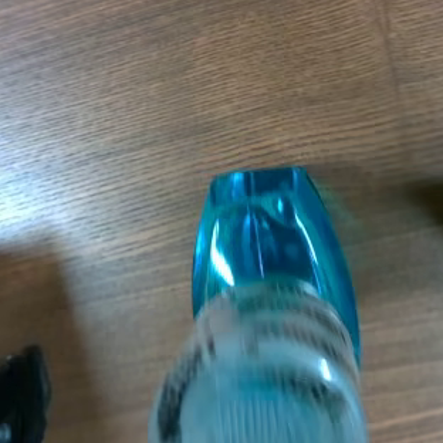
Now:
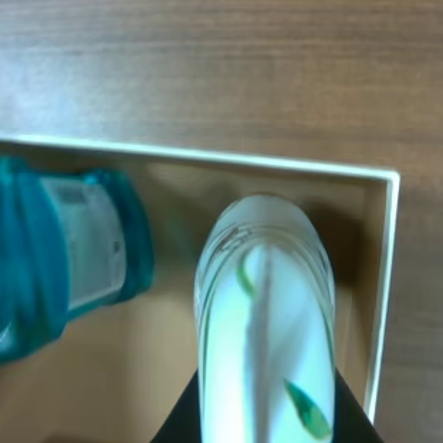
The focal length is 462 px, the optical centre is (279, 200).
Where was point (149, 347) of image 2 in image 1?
out of view
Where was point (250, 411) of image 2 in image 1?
moved
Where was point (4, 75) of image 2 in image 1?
out of view
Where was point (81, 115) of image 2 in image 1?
out of view
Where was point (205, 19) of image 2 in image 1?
out of view
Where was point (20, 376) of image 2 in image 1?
out of view
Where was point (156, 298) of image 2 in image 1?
out of view
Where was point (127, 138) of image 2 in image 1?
out of view
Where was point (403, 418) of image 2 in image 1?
out of view
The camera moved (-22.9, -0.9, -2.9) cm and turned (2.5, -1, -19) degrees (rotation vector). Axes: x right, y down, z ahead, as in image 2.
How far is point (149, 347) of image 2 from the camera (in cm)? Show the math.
Match in image 1: out of view, so can't triangulate
Estimated depth ≈ 28.7 cm
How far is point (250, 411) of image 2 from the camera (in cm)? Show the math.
Match in image 1: it moved, so can't triangulate
Estimated depth ≈ 6.1 cm
